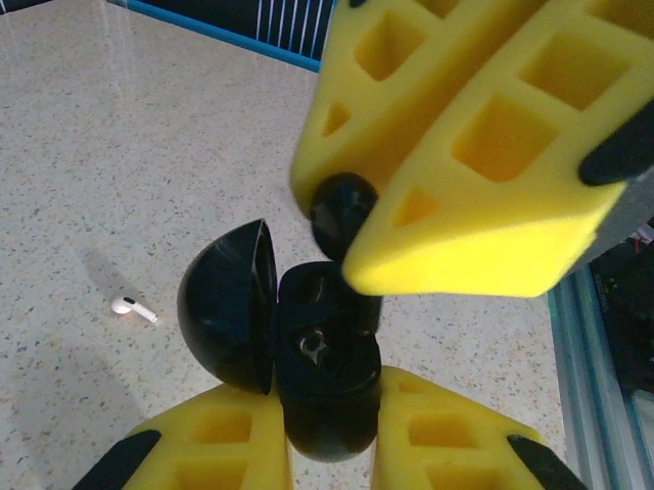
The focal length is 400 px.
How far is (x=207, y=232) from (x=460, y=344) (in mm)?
218

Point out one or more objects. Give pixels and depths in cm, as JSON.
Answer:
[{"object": "round black charging case", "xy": [325, 337], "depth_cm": 8.3}]

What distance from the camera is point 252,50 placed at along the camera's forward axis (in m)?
0.613

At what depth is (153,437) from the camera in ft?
0.197

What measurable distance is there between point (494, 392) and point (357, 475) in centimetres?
11.7

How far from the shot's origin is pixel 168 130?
409mm

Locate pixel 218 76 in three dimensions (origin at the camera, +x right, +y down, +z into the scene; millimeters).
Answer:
(-140, -217, 509)

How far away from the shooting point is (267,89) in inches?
20.05

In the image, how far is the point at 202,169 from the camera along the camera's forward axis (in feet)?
1.240

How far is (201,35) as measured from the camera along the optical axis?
1.909 feet

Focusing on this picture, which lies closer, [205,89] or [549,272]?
[549,272]

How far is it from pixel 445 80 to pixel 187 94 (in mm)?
465

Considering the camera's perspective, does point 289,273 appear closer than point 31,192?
Yes

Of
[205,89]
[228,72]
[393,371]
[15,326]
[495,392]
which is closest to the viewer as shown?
[393,371]

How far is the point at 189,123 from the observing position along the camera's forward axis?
1.397ft

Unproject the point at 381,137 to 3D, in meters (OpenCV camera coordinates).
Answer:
(0.009, -0.018, 0.066)

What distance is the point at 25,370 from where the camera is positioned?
0.227 meters

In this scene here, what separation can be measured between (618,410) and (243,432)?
0.334 meters
